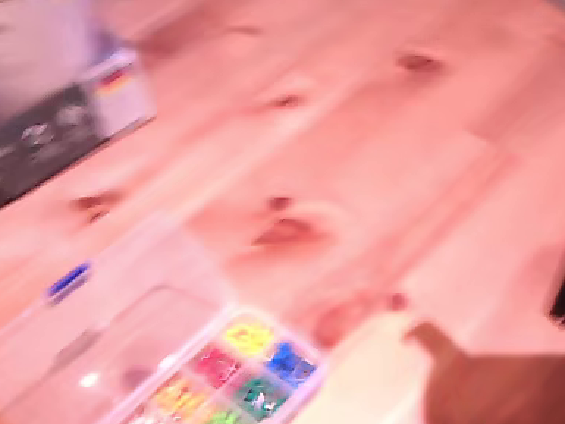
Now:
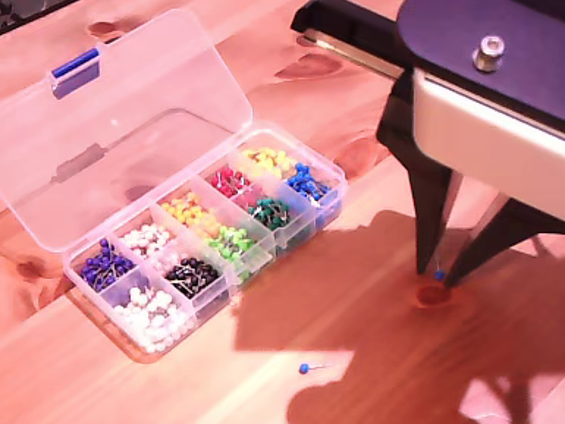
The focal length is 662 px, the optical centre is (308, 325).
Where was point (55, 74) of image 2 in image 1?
[49, 293]
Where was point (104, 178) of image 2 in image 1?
[99, 364]
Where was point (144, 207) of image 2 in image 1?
[139, 402]
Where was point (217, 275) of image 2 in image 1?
out of view
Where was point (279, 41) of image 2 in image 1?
[252, 207]
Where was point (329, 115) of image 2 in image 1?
[305, 282]
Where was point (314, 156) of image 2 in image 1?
[294, 332]
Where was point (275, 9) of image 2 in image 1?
[246, 173]
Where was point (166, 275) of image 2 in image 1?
out of view
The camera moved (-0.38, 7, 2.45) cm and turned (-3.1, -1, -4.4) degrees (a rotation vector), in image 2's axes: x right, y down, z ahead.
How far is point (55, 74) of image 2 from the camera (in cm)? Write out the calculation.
Match in image 1: (49, 293)
Lens distortion: small
Corrected for the turn = (49, 293) rotated by (3.1, 1, 4.4) degrees = (66, 238)
Disparity in y = 238 − 74 = 164 px
Pixels from centre = 238 − 325 = -87 px
Depth = (focal length × move down − pixels from centre × move ahead) ÷ disparity = (662 × 7 − (-87) × 2.45) ÷ 164 = (4634 − (-213.15)) ÷ 164 = 4847.15 ÷ 164 = 29.6 cm
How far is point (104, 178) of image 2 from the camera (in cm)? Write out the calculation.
Match in image 1: (99, 364)
Lens distortion: small
Corrected for the turn = (99, 364) rotated by (3.1, 1, 4.4) degrees = (111, 312)
Disparity in y = 312 − 178 = 134 px
Pixels from centre = 312 − 325 = -13 px
Depth = (focal length × move down − pixels from centre × move ahead) ÷ disparity = (662 × 7 − (-13) × 2.45) ÷ 134 = (4634 − (-31.85)) ÷ 134 = 4665.85 ÷ 134 = 34.8 cm
